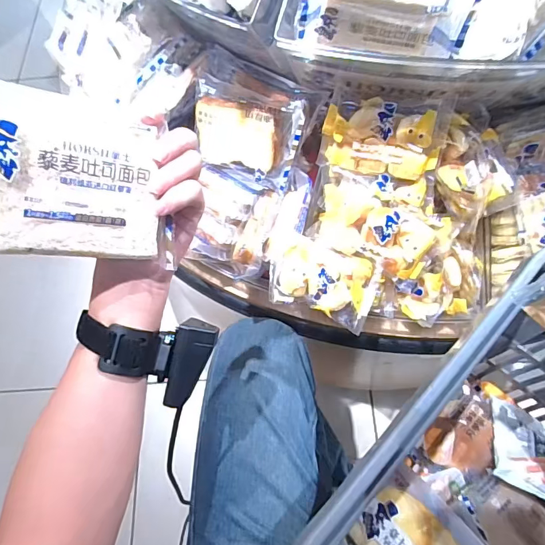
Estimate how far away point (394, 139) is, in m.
0.441
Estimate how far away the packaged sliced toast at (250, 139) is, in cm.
52.3
